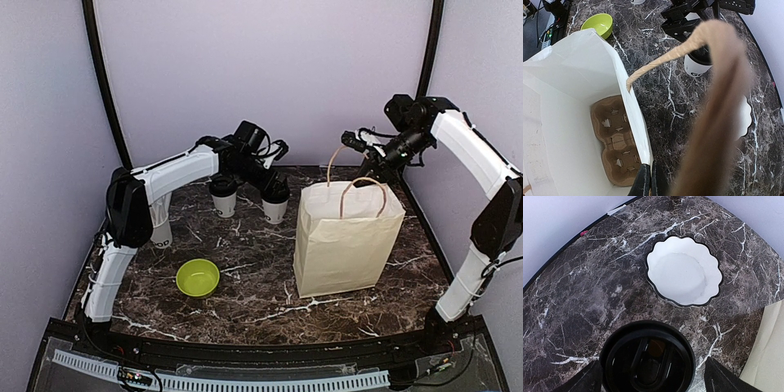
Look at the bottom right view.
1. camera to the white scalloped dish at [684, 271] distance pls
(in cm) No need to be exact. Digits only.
26
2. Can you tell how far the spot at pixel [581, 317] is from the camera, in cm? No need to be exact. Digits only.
23
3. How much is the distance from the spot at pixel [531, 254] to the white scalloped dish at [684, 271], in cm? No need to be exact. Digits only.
33
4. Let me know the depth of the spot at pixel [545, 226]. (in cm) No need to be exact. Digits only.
21
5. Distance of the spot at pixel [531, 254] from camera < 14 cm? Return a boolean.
false
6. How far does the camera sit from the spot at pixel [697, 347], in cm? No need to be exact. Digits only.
22
